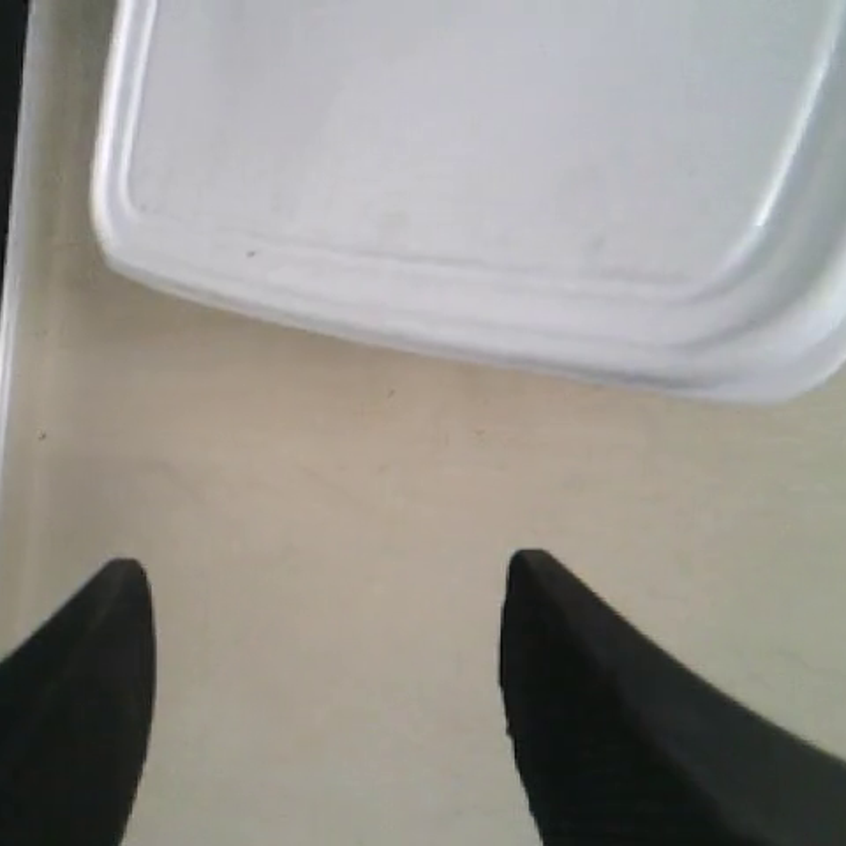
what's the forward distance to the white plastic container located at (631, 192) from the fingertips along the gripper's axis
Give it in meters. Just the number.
0.041
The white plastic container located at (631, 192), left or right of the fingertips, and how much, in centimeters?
right: 5.1
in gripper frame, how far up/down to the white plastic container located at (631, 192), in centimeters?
up: 5.2
